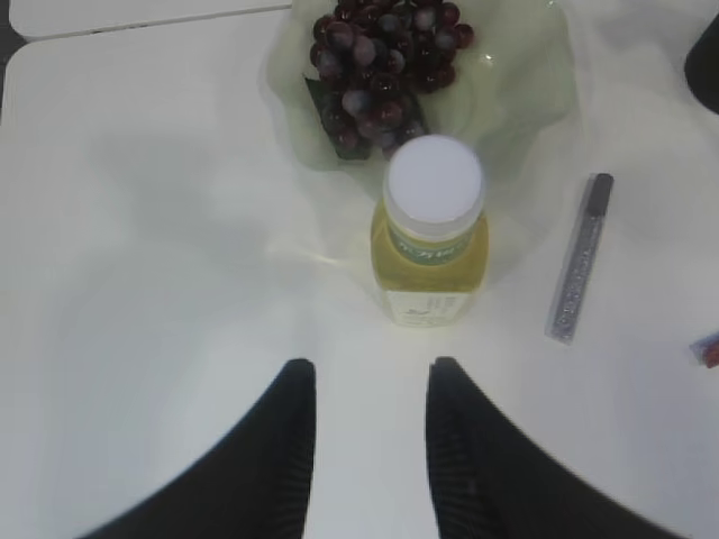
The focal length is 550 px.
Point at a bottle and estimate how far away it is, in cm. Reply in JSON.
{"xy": [430, 233], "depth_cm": 22.1}
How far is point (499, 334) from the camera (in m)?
0.395
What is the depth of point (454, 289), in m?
0.279
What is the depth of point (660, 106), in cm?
43.3
